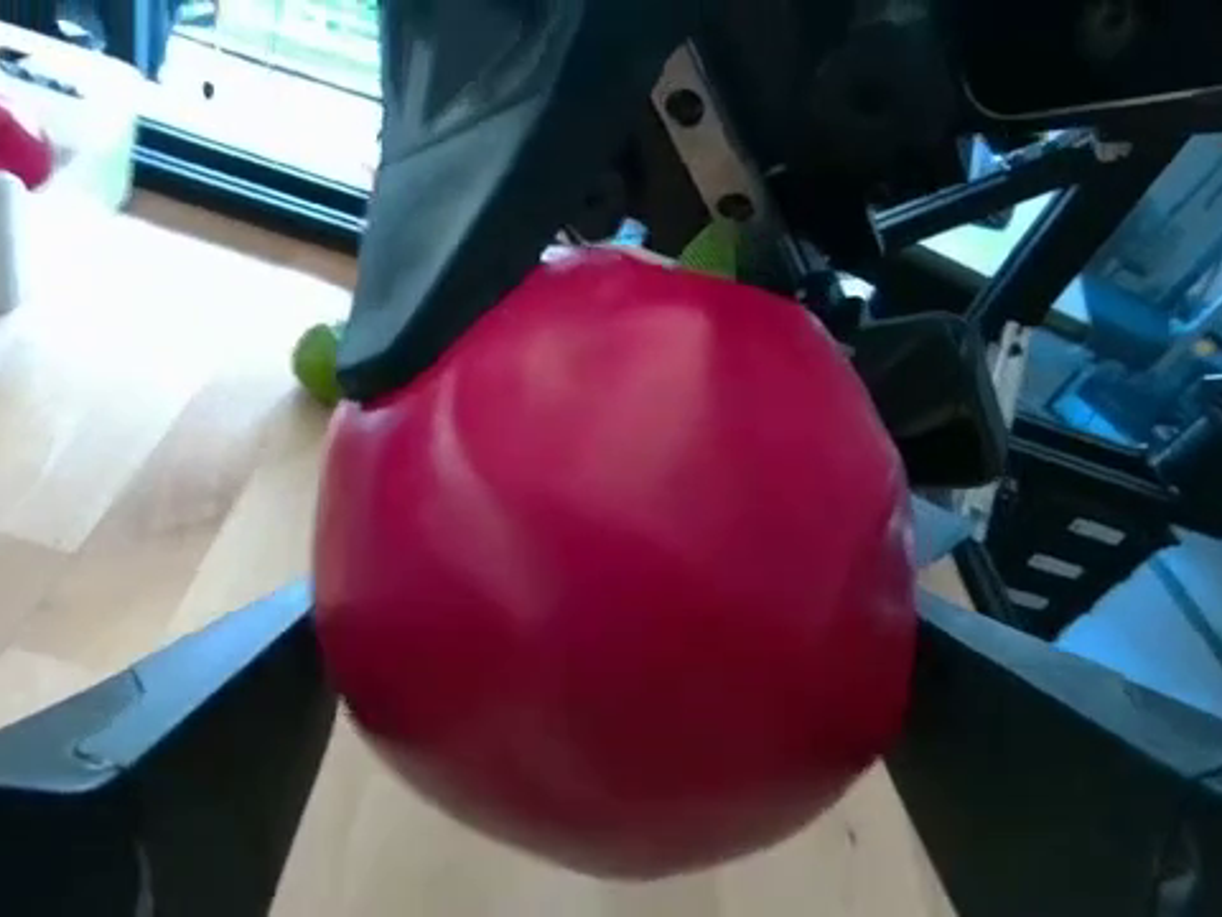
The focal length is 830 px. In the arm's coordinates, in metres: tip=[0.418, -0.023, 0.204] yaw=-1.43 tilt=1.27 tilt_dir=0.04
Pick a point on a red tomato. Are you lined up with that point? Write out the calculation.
Red tomato: pixel (612, 612)
Spot straight below the gripper: (603, 610)
Offset right in the image ≈ -0.009 m
Offset up in the image ≈ -0.022 m
Image right, in the arm's axes = (cos(yaw), sin(yaw)) = (cos(-1.43), sin(-1.43)) = (0.140, -0.990)
Image up, in the arm's axes = (-sin(yaw), cos(yaw)) = (0.990, 0.140)
Move = offset right × image right + offset up × image up = -0.009 × (0.140, -0.990) + (-0.022) × (0.990, 0.140) = (-0.023, 0.006) m
Goal = tip + move = (0.418, -0.023) + (-0.023, 0.006) = (0.395, -0.017) m
Length of the move = √((-0.023)² + 0.006²) = 0.024 m
Lined up (within 0.02 m)? 0.024 ≥ 0.02, so no
